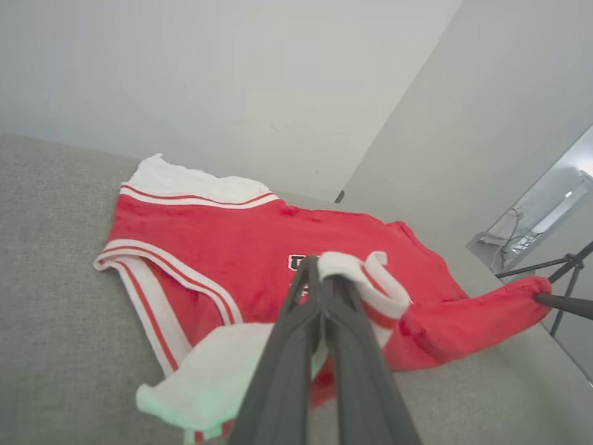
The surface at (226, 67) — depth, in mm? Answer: 507 mm
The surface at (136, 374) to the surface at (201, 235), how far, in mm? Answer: 118 mm
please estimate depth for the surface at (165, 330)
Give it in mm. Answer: 195 mm
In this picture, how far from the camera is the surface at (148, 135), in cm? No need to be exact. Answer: 54 cm
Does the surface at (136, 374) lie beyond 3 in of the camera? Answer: yes
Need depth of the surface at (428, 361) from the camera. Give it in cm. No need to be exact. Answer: 26 cm
